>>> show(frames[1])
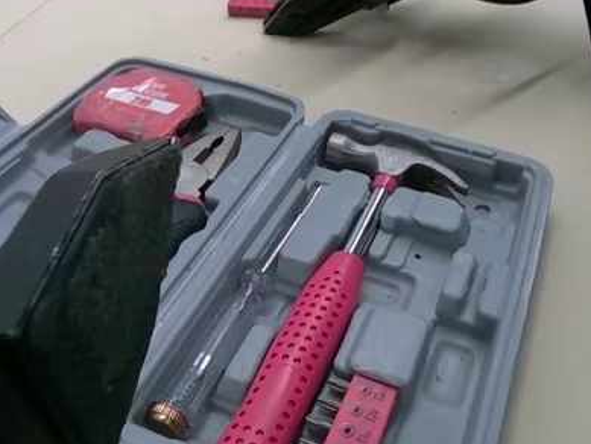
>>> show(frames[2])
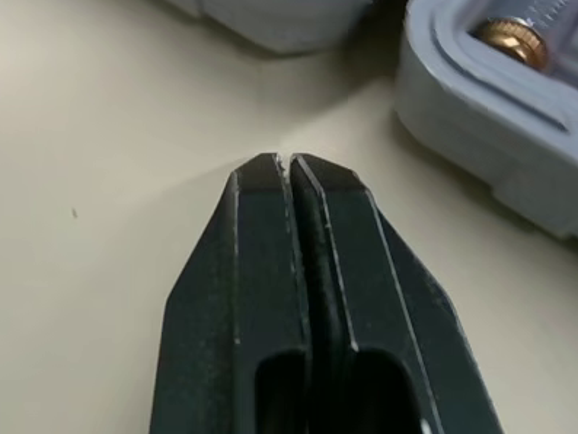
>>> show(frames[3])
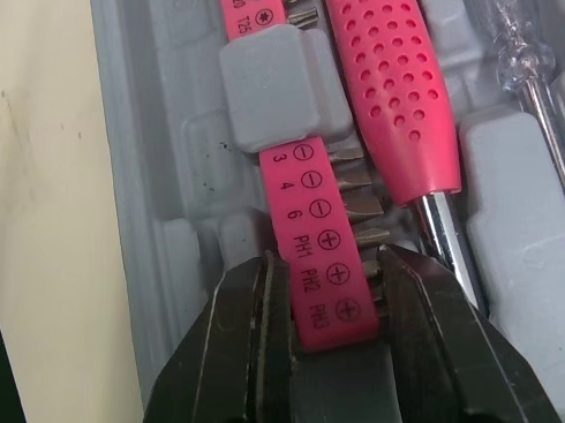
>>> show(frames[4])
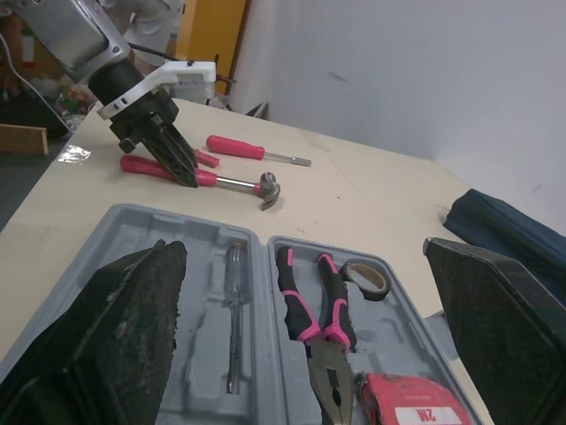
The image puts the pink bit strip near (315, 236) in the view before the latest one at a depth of 10.3cm.
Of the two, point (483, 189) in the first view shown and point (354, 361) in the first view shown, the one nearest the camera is point (354, 361) in the first view shown.
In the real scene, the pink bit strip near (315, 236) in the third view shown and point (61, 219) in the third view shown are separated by 8.7cm, point to point.
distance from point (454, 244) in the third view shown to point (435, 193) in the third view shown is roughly 1.2cm
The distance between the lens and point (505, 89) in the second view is 9.1cm.
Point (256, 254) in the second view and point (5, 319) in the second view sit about 5.4cm from each other.
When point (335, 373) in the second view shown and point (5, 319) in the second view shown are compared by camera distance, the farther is point (5, 319) in the second view shown.
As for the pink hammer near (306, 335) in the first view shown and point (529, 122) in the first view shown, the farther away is point (529, 122) in the first view shown.
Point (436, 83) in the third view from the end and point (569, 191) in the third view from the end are 2.7cm apart.
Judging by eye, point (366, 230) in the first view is 25.1cm from the camera.
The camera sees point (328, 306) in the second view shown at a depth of 6.2cm.
